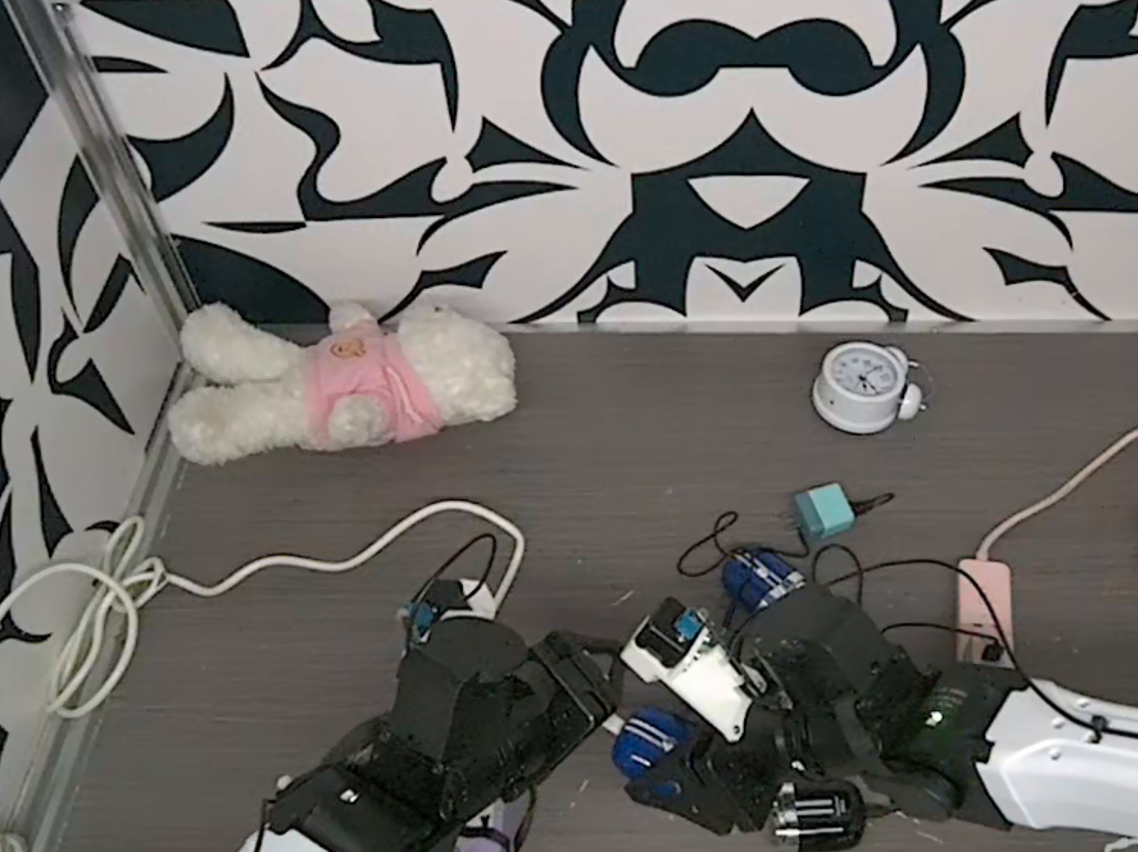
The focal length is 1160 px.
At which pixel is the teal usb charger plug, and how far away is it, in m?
(827, 509), 1.051 m
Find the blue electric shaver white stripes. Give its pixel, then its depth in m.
(642, 741), 0.792 m
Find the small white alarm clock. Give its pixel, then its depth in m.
(859, 385), 1.126 m
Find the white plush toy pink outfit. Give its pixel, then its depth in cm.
(249, 393), 103.3 cm
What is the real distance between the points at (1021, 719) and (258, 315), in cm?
82.9
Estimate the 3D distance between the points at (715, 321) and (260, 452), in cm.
48.7
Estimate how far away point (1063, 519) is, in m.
1.08
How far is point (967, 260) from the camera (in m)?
1.21
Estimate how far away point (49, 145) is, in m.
1.00
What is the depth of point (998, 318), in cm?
125.9
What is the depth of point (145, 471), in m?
1.17
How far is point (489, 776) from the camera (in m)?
0.68
